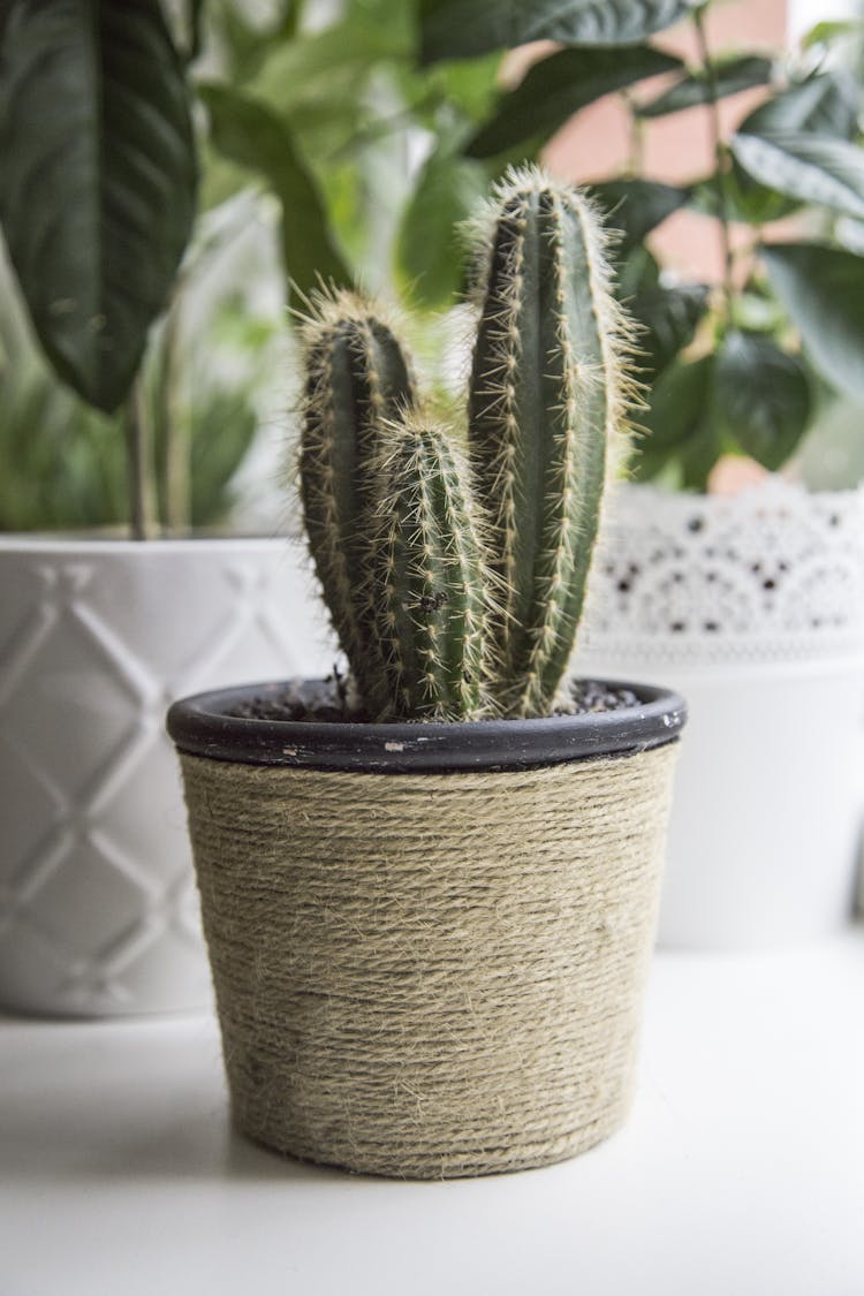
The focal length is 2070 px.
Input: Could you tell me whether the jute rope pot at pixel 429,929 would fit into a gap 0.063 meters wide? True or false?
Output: false
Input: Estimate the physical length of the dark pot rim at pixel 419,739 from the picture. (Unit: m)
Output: approximately 0.120 meters
